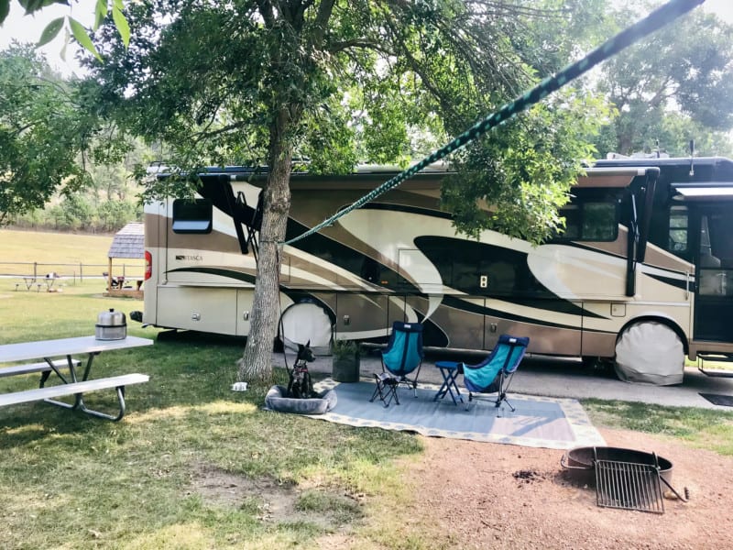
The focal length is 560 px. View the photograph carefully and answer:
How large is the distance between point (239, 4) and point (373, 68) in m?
2.84

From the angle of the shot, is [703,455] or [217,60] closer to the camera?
[703,455]

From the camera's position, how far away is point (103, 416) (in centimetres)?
514

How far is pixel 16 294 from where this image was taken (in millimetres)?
18625

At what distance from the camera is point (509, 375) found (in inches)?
252

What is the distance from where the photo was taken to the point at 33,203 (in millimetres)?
6707

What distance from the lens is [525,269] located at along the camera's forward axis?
8047mm

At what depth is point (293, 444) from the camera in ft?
15.3

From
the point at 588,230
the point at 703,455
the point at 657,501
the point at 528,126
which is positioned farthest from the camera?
the point at 588,230

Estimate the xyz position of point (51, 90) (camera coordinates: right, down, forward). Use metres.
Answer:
(-3.69, -2.16, 6.50)

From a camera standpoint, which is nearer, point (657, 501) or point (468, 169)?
point (657, 501)

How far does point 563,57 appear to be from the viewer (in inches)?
245

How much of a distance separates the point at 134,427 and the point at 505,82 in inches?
197

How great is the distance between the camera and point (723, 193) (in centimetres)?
712

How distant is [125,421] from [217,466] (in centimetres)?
149

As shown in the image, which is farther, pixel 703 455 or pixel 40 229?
pixel 40 229

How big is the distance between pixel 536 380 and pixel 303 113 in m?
4.80

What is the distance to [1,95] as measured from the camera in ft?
20.8

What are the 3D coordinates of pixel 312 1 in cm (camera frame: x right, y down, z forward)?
(-61, -311, 632)

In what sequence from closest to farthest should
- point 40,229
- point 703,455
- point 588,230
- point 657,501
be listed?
1. point 657,501
2. point 703,455
3. point 588,230
4. point 40,229

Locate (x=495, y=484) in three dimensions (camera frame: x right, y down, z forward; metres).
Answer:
(0.92, 1.50, 3.97)

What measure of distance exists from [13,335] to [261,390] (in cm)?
612

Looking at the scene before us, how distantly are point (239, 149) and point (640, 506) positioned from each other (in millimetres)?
6410
